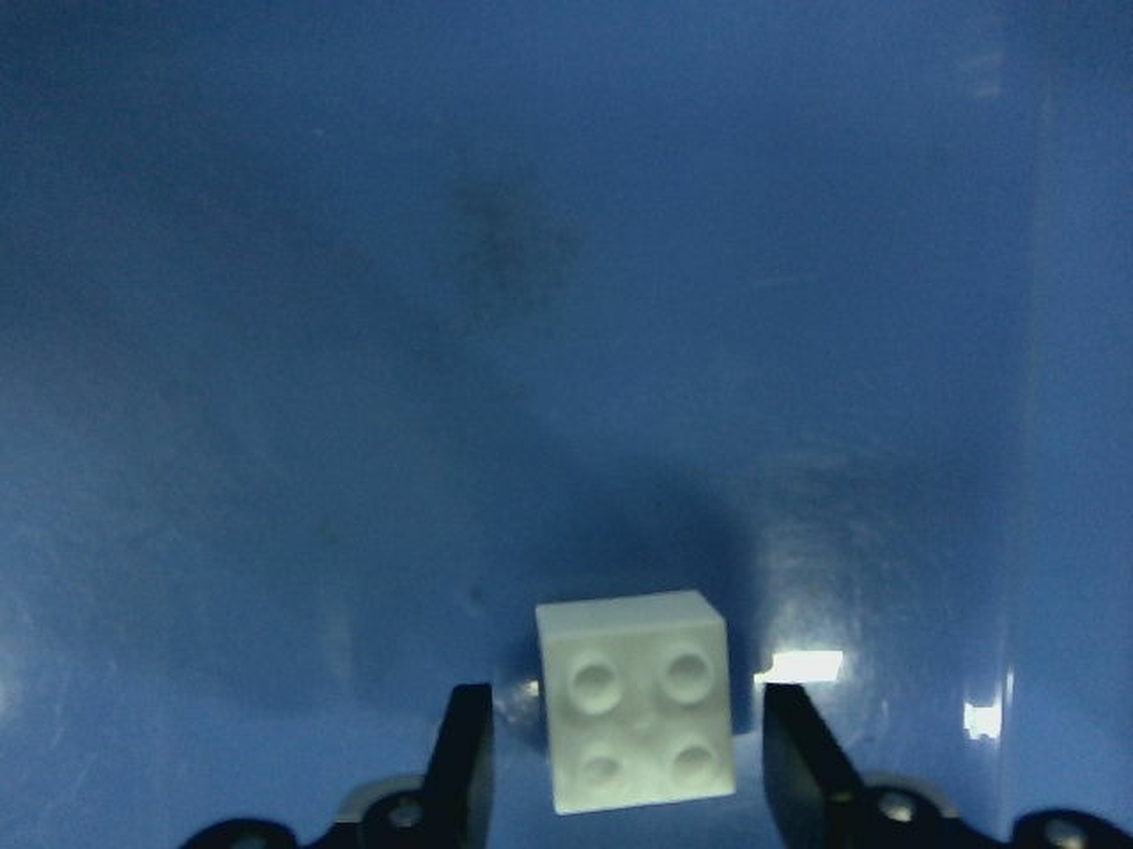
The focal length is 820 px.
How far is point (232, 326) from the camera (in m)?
0.153
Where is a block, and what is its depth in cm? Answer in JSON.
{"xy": [634, 667], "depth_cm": 14.6}
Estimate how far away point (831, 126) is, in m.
0.161
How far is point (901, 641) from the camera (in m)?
0.171
